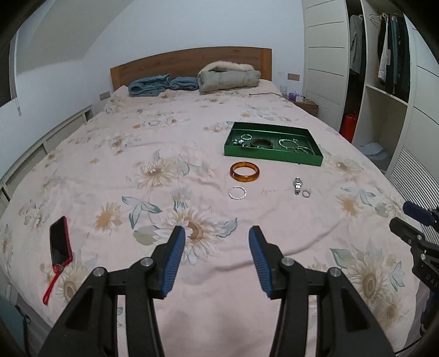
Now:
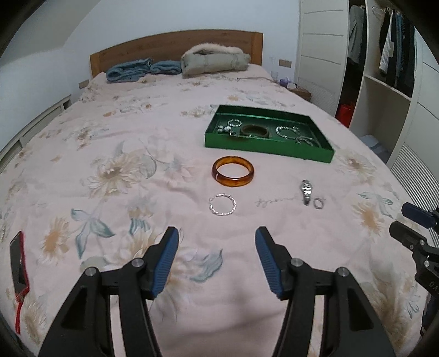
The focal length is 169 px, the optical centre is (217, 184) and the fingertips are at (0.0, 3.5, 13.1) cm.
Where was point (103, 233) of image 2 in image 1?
[153, 210]
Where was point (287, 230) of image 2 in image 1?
[281, 210]
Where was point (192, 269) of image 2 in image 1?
[217, 229]
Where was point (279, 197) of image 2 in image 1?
[277, 189]
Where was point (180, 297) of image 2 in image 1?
[209, 246]
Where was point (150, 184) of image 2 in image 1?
[186, 179]
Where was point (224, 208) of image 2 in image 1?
[238, 194]
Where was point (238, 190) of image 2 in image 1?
[248, 184]
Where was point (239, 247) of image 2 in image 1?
[248, 217]
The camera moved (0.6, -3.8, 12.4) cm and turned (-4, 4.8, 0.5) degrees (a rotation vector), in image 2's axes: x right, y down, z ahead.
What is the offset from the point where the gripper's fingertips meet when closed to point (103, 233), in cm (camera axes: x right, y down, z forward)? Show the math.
Match in image 1: (153, 210)
Lens distortion: too large to triangulate
Depth by eye ≈ 20.0 cm
Right of the camera ≈ -16.7 cm
Down from the camera ≈ 7.2 cm
From the fingertips = (right, down, depth) − fingertips = (-16.7, 7.2, 20.0) − (0.0, 3.5, 13.1) = (-16.7, 3.7, 6.9) cm
Between the fingers? no
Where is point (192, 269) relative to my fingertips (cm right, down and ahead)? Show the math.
Match in image 1: (217, 229)
Lens distortion: too large to triangulate
Depth by eye ≈ 17.8 cm
Right of the camera ≈ -2.9 cm
Down from the camera ≈ 9.9 cm
From the fingertips = (right, down, depth) − fingertips = (-2.9, 9.9, 17.8) − (0.0, 3.5, 13.1) = (-2.9, 6.4, 4.7) cm
Between the fingers? no
